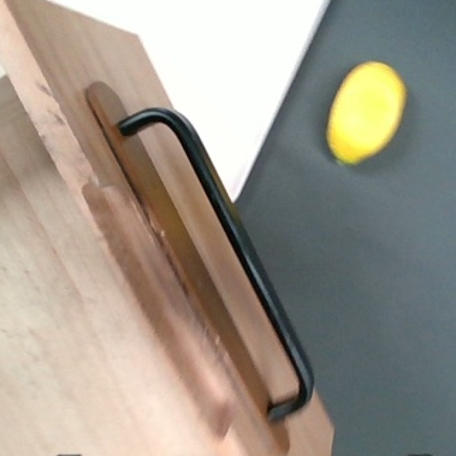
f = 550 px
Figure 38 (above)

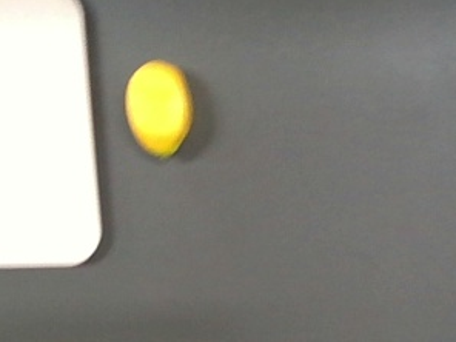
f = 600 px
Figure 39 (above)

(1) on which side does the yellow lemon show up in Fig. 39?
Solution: left
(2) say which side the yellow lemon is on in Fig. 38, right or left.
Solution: right
